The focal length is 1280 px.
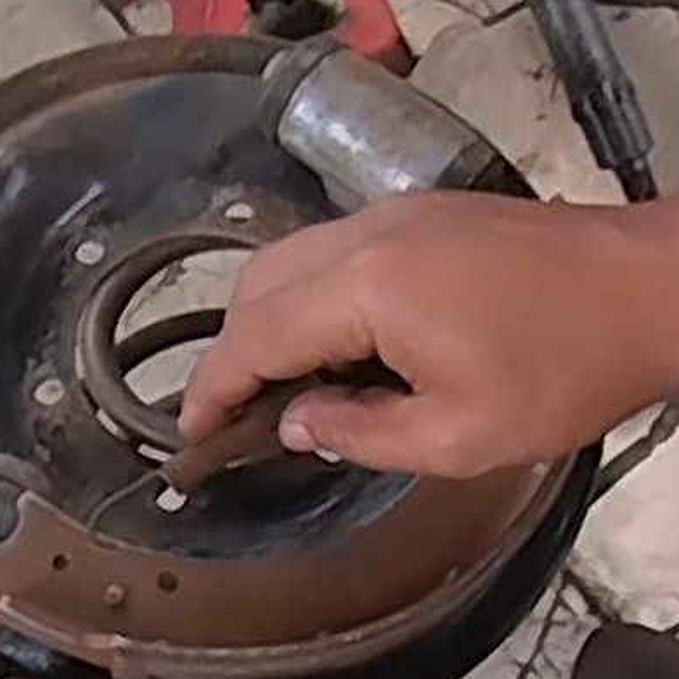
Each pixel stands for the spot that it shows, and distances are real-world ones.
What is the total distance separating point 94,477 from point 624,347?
0.19 meters

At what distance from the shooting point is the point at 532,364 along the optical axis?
31.7 cm

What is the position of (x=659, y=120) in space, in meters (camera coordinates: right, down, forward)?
(0.215, -0.148, 0.900)

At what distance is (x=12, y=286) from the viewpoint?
1.457ft

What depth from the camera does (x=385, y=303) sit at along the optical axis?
322mm

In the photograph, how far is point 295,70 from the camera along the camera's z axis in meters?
0.45

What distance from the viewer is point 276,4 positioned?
35.60 inches

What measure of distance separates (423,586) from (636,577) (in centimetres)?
38.3

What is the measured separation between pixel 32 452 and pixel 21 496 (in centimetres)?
3.9

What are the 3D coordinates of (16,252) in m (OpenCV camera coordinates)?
(-0.115, -0.031, 0.447)

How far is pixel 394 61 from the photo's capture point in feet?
2.90

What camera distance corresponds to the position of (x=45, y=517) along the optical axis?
0.38 m

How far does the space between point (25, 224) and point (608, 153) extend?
0.947ft

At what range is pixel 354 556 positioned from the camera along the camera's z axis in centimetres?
39.8

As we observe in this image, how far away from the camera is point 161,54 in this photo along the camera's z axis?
0.51 m

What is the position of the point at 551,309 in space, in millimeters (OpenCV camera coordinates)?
(51, -7, 317)
